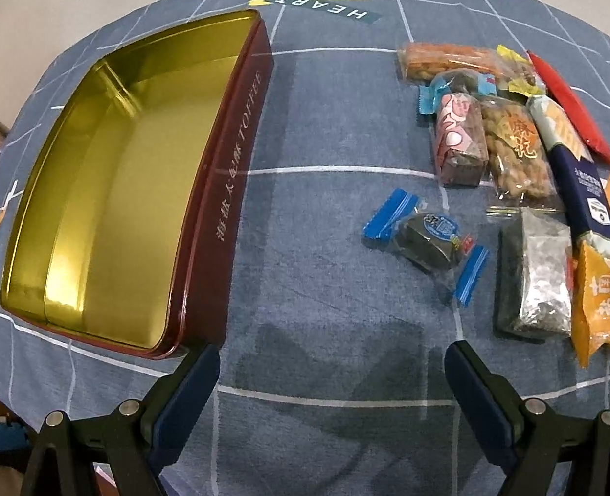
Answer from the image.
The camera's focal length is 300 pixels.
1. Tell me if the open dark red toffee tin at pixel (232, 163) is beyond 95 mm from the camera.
yes
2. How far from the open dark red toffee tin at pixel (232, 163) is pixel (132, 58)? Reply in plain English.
The vector from pixel (132, 58) to the open dark red toffee tin at pixel (232, 163) has a length of 190 mm.
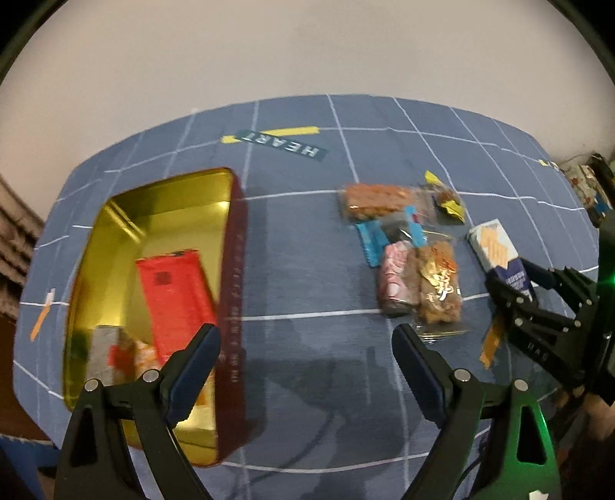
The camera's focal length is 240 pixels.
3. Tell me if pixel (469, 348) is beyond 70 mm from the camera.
yes
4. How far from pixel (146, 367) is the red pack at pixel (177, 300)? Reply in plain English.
The vector from the red pack at pixel (177, 300) to pixel (146, 367) has a length of 62 mm.
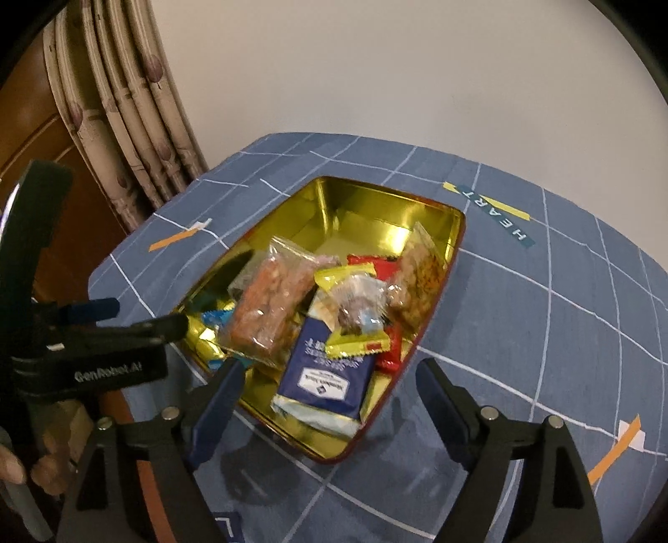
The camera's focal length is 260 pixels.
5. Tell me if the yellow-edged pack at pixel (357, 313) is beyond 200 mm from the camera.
no
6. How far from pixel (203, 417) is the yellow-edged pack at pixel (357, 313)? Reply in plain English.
The vector from the yellow-edged pack at pixel (357, 313) to pixel (203, 417) has a length of 108 mm.
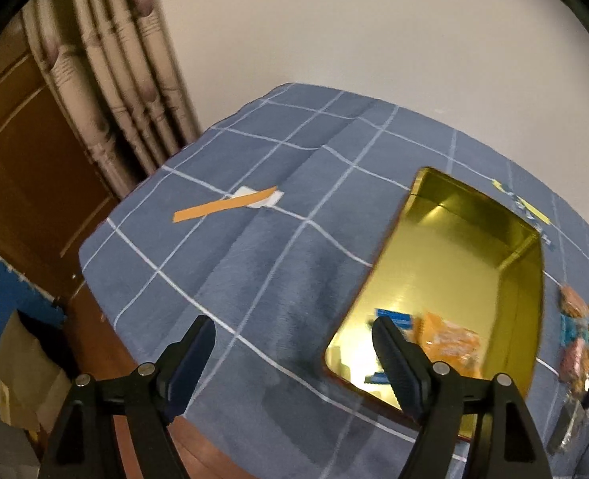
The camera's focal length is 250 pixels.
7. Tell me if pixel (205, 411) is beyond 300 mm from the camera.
no
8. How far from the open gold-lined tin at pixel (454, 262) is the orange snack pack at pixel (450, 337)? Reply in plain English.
The vector from the orange snack pack at pixel (450, 337) to the open gold-lined tin at pixel (454, 262) has a length of 95 mm.
